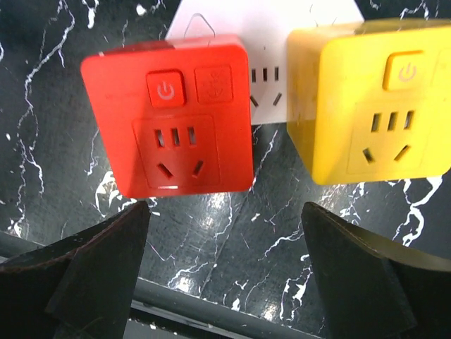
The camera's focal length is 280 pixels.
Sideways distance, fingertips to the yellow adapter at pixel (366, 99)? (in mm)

right: 52 mm

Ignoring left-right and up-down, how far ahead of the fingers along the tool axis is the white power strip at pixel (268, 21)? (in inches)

2.7 in

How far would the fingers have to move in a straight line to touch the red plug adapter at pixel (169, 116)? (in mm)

63 mm

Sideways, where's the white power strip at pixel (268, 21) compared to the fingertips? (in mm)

right: 23 mm

